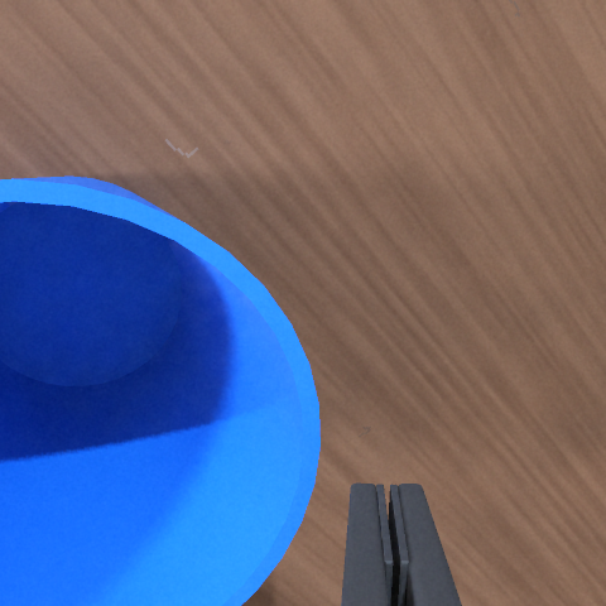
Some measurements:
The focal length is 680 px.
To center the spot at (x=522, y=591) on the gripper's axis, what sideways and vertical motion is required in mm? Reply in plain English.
The in-plane displacement between the gripper axis and the spot at (x=522, y=591) amounts to 70 millimeters right and 135 millimeters down.
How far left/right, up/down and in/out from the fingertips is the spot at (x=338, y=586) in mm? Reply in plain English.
Relative to the jaws and in their own frame, the spot at (x=338, y=586) is 5 millimeters left, 113 millimeters down and 106 millimeters forward.
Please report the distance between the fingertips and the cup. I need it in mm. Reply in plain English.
The distance from the fingertips to the cup is 106 millimeters.
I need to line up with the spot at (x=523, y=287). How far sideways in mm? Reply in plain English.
Seen from the wrist camera, the spot at (x=523, y=287) is offset from the fingertips by 57 millimeters right.
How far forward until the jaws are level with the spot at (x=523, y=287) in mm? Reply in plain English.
The approach depth from the fingertips to the spot at (x=523, y=287) is about 127 millimeters.
